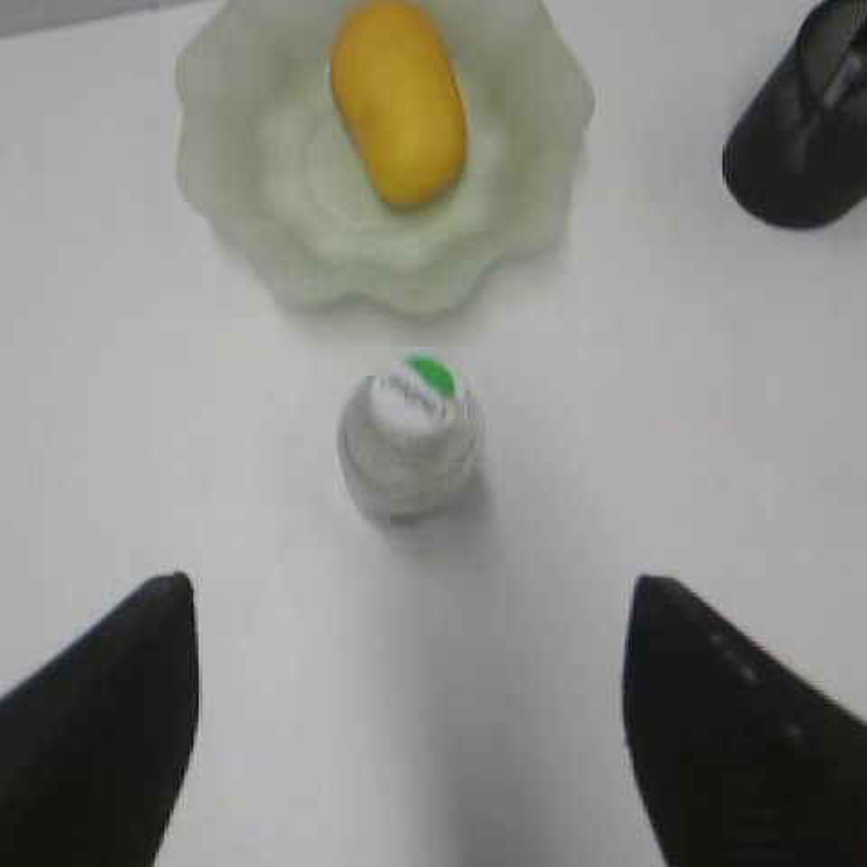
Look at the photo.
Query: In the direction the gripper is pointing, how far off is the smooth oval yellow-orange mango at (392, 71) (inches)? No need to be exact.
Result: 15 inches or so.
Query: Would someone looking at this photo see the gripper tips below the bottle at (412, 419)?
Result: Yes.
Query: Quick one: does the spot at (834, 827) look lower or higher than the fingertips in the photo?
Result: The spot at (834, 827) is lower in the photo.
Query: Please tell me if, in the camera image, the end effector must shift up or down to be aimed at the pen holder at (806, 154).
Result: Up in the wrist-cam view.
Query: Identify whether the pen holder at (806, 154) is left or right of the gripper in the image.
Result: Right, judging by the image.
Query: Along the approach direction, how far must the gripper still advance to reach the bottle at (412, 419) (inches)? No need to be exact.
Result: Roughly 7 inches.
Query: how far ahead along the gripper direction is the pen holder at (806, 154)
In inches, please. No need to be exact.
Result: I'd say 13 inches.
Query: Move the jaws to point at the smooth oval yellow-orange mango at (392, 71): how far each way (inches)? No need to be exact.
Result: Roughly 0 inches to the left and 3 inches up.
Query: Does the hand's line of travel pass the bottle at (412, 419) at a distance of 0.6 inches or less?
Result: no
